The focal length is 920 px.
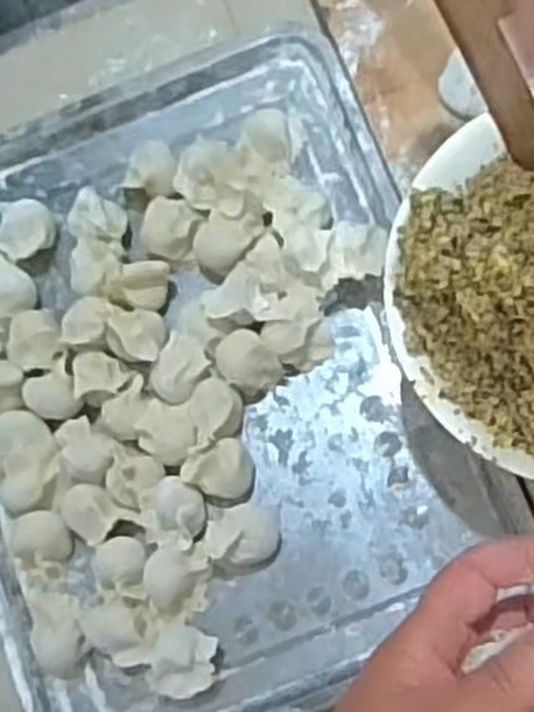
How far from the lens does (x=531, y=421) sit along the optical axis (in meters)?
0.475

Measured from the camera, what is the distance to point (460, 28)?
1.671 ft

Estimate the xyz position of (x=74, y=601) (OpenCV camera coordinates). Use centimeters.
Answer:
(-12.1, 15.7, 58.6)

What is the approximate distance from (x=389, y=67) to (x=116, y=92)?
0.617ft

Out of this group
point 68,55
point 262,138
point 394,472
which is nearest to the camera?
point 394,472

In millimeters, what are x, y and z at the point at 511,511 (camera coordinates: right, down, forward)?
(147, 93, 532)

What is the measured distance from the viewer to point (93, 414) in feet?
1.997

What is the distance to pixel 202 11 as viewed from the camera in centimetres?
70.6

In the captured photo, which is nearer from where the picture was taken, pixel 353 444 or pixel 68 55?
pixel 353 444

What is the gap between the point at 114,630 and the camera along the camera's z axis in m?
0.546

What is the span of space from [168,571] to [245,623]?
0.057 m

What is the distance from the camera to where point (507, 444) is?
478 mm

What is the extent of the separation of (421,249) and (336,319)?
0.139m

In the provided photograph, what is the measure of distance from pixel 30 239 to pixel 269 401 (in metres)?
0.191

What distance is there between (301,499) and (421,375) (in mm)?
133

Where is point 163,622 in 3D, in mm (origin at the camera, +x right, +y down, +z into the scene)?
(-65, 168, 572)

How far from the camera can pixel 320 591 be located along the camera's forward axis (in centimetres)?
55.4

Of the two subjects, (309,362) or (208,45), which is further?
(208,45)

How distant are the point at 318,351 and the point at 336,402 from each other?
0.036 metres

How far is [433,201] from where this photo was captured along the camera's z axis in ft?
1.622

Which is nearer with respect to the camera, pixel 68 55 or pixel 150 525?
pixel 150 525

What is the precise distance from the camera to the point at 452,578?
32.1cm

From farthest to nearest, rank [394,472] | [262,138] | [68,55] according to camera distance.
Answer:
[68,55] → [262,138] → [394,472]
